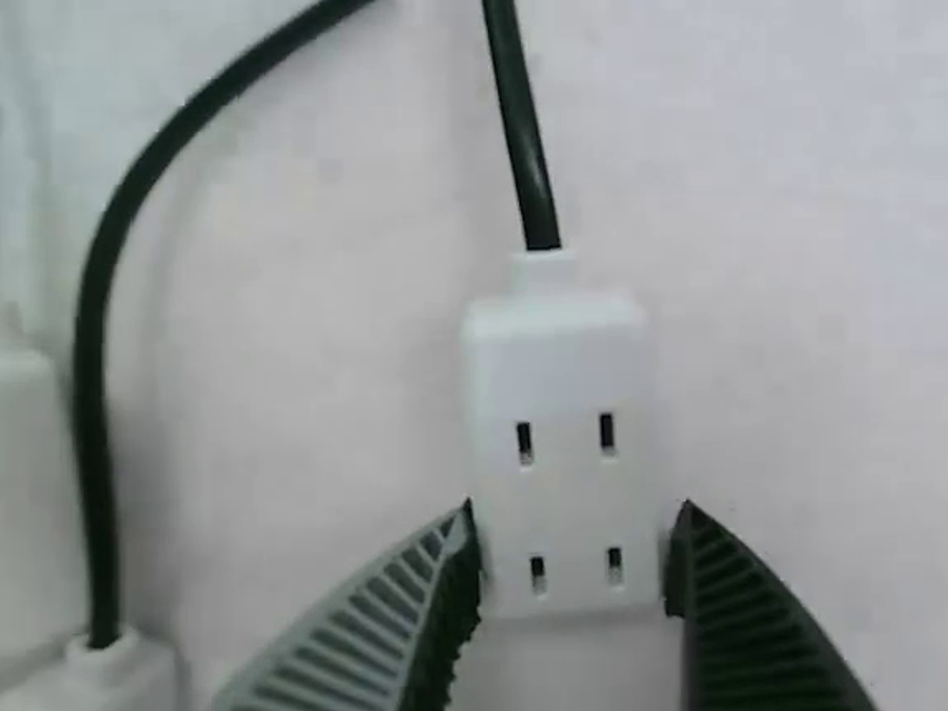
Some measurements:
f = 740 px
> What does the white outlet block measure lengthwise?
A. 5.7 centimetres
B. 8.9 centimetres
A.
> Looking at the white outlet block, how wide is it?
2.7 centimetres
